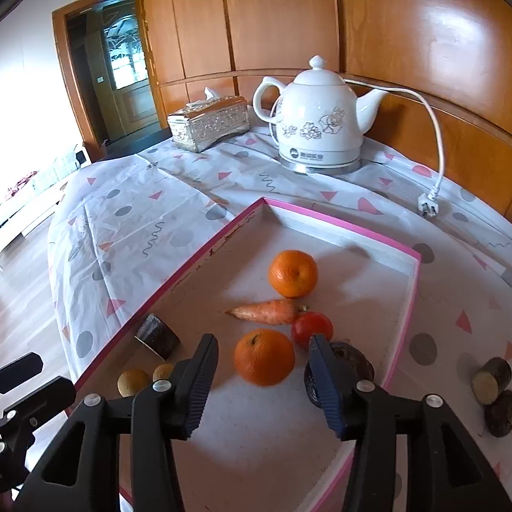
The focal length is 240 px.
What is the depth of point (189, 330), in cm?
19.7
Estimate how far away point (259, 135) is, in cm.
49.3
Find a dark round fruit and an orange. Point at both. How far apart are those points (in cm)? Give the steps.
Dark round fruit: at (343, 351), depth: about 15.3 cm
Orange: at (264, 354), depth: about 14.1 cm
Gap across the image: about 5.4 cm
Depth gap = 15.3 - 14.1 = 1.2 cm
Straight-line distance = sqrt(gap across the image^2 + depth gap^2) = sqrt(5.4^2 + 1.2^2) = 5.5 cm
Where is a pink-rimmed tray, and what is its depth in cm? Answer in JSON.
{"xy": [262, 450], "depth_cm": 13.3}
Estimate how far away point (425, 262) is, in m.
0.225
